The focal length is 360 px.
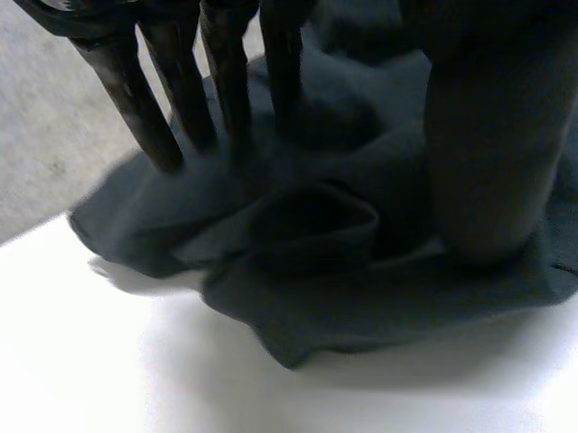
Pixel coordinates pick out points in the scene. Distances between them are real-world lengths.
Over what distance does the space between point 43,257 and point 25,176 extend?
0.29 meters

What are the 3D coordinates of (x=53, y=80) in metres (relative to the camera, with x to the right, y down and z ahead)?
(-0.412, -0.243, 0.613)

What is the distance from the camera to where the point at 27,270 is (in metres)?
0.36

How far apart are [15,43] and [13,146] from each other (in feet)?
0.55

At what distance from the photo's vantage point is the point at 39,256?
0.39 m

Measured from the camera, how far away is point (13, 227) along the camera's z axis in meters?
0.58

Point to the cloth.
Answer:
(343, 270)

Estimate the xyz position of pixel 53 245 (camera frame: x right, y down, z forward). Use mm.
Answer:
(-281, 31, 418)

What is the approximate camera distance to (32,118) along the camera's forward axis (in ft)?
1.94

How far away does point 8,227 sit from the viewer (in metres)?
0.57

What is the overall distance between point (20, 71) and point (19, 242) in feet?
0.95

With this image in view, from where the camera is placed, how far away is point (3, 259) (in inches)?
17.30

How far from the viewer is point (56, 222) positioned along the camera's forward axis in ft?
1.86

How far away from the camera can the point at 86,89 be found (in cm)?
65.3
